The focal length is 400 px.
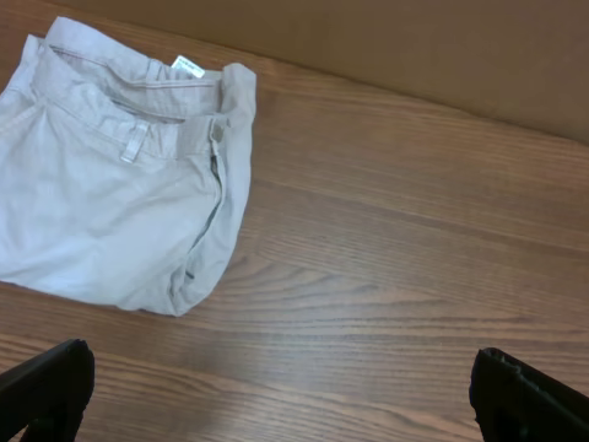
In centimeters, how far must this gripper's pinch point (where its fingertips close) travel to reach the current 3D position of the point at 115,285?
29.8

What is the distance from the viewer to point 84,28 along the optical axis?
41.2 cm

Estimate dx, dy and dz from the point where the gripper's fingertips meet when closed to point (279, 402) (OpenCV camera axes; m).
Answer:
(-0.012, 0.143, 0.293)

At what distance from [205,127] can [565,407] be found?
1.187ft

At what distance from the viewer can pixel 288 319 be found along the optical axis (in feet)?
1.353

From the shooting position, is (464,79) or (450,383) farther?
(464,79)

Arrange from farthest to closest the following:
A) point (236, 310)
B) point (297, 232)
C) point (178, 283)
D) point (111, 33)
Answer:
point (111, 33)
point (297, 232)
point (236, 310)
point (178, 283)

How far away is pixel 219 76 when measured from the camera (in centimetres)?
43.9

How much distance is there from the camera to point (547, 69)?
45.0 cm

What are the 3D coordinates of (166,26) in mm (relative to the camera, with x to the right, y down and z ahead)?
(-157, -237, 480)

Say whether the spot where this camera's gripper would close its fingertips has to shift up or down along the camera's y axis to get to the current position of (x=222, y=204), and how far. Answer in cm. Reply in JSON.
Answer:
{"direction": "up", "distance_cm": 5.0}

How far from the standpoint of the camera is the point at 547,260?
0.489 metres

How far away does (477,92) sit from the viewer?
19.77 inches

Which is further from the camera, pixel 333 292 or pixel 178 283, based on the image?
pixel 333 292

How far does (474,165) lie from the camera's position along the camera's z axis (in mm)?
511

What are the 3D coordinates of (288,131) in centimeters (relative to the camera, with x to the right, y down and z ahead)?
(-0.7, -10.6, 47.7)

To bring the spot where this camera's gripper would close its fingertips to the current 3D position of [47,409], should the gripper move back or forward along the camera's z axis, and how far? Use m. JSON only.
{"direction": "back", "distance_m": 0.018}

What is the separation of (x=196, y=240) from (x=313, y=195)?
0.493ft

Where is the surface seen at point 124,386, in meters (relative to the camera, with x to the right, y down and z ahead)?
(-0.159, 0.155, 0.367)

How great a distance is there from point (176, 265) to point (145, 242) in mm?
34

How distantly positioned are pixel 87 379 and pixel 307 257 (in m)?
0.348

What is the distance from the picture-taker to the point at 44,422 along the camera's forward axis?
0.262ft

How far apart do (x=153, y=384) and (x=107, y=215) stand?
0.165m

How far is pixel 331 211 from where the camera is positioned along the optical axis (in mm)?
457

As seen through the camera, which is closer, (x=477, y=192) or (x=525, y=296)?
(x=525, y=296)

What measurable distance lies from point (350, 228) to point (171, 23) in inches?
12.81

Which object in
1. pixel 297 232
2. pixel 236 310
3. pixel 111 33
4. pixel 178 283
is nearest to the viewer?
pixel 178 283
